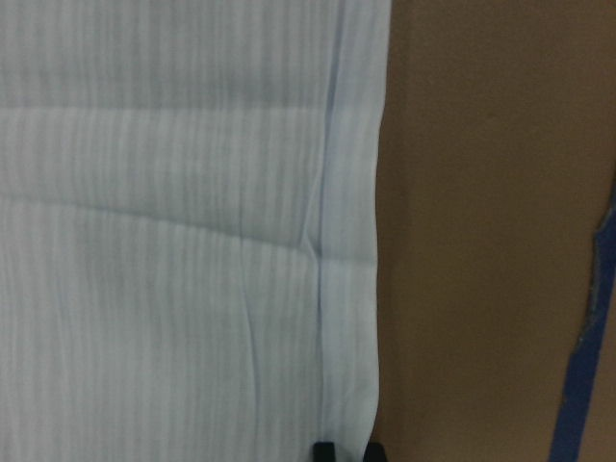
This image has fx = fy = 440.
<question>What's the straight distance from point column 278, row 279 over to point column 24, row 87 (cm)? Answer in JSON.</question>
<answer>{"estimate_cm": 9.8}</answer>
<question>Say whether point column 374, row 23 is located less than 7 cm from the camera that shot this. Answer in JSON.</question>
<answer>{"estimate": false}</answer>
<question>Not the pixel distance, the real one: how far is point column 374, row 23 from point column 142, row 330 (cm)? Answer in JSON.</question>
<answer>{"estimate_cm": 12.0}</answer>
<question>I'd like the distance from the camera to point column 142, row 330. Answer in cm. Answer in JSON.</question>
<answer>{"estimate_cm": 14.5}</answer>
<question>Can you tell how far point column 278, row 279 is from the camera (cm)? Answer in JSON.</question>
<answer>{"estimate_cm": 14.3}</answer>
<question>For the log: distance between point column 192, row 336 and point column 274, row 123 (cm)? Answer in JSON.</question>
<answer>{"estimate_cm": 7.3}</answer>
